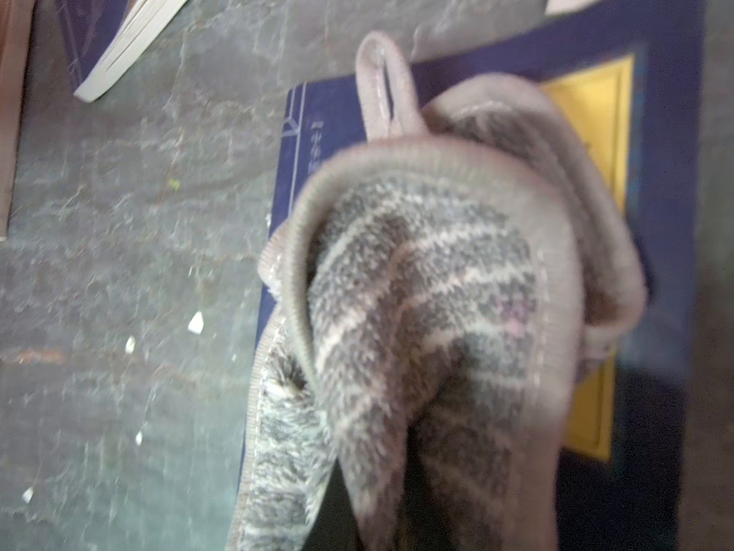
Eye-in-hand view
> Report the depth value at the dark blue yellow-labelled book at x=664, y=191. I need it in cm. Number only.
7.3
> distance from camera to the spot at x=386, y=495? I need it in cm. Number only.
6.1
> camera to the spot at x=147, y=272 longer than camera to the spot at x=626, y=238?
Yes
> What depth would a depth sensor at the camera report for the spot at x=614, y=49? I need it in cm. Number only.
8.2
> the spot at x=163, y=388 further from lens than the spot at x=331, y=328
Yes
